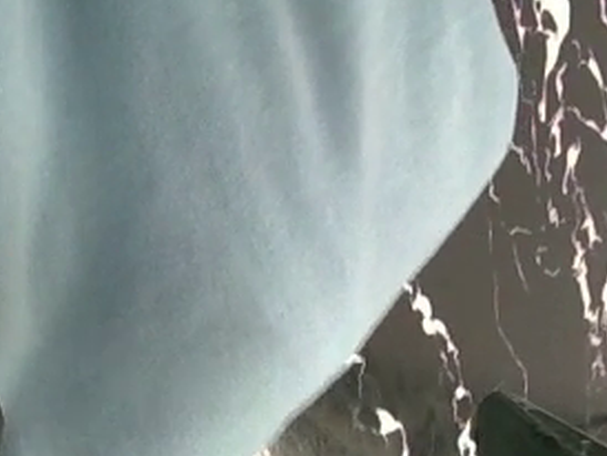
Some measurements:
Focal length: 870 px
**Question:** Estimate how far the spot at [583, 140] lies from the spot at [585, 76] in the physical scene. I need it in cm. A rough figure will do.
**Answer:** approx. 3cm

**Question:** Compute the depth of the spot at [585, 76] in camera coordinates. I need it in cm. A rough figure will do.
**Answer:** approx. 37cm

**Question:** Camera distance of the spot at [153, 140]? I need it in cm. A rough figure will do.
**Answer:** approx. 17cm

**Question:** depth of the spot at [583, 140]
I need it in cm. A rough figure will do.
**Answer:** approx. 37cm

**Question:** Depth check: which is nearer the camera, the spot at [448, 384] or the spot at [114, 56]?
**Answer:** the spot at [114, 56]

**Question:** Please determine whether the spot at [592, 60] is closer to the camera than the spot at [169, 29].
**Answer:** no

